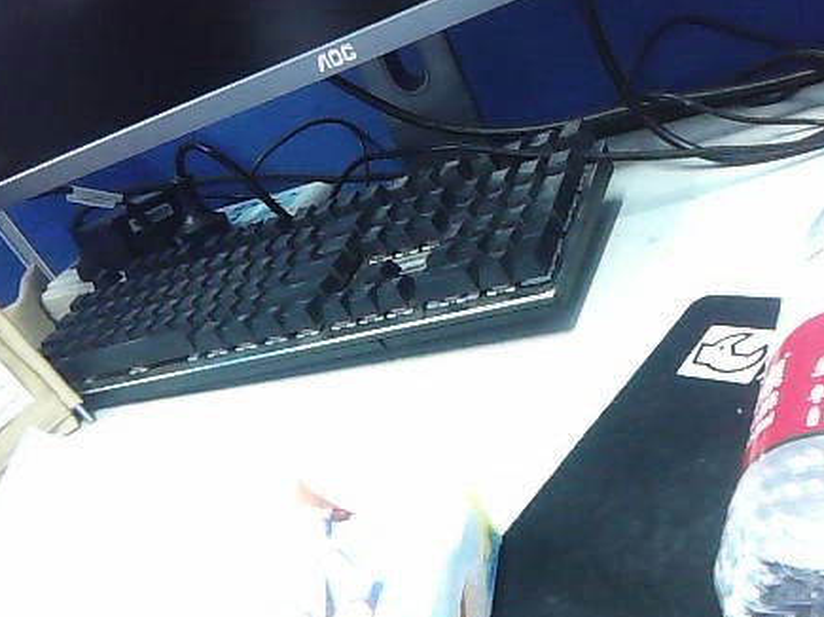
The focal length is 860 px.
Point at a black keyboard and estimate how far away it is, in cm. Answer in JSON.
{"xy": [474, 248], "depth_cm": 41.7}
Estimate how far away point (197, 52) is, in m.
0.482
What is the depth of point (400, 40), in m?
0.449
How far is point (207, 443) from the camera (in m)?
0.472
